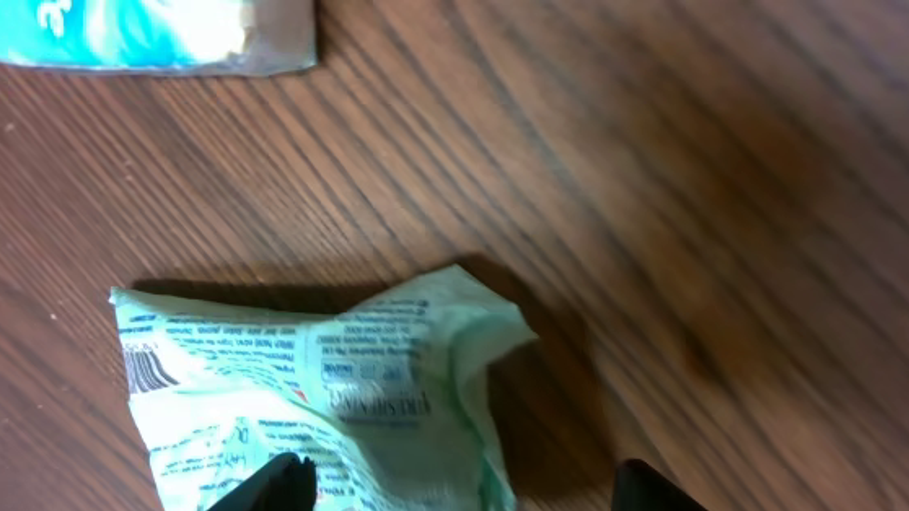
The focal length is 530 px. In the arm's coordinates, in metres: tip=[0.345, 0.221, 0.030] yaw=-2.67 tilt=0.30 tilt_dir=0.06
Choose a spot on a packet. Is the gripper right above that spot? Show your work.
Packet: at (349, 389)
Spot straight below the gripper: (491, 440)
Offset right in the picture ≈ -0.027 m
Offset up in the picture ≈ 0.011 m
Picture right, in the arm's axes = (cos(yaw), sin(yaw)) = (cos(-2.67), sin(-2.67)) = (-0.891, -0.454)
Picture up, in the arm's axes = (-sin(yaw), cos(yaw)) = (0.454, -0.891)
Move = offset right × picture right + offset up × picture up = -0.027 × (-0.891, -0.454) + 0.011 × (0.454, -0.891) = (0.029, 0.002) m
Target = tip + move = (0.345, 0.221) + (0.029, 0.002) = (0.374, 0.223) m
Distance to move = √(0.029² + 0.002²) = 0.029 m
Lined up (within 0.02 m)? 0.029 ≥ 0.02, so no
